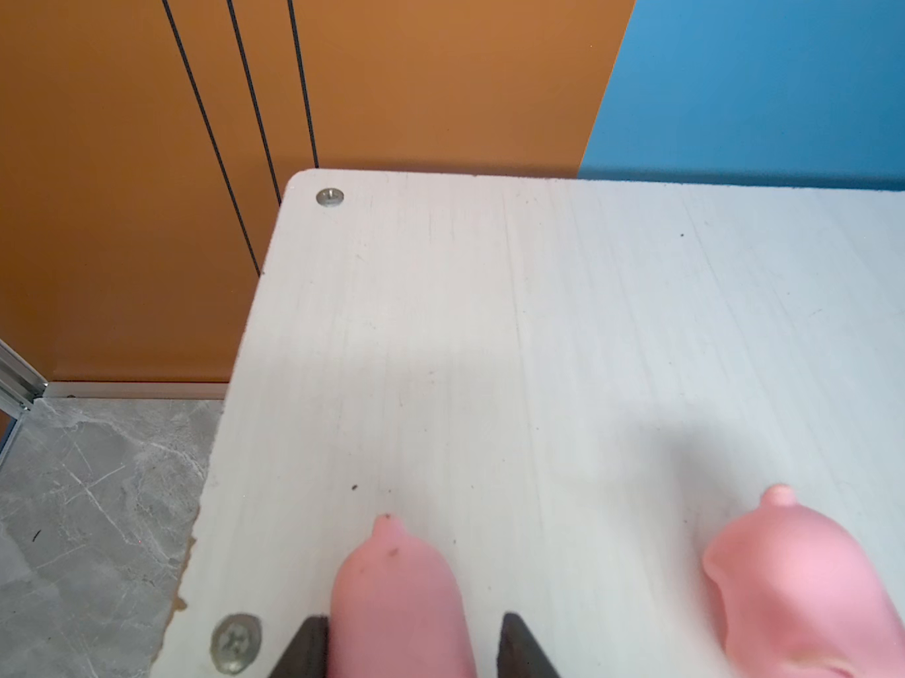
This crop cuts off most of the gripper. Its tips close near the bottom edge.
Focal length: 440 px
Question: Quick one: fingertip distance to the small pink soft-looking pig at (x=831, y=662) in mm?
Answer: Something like 80mm.

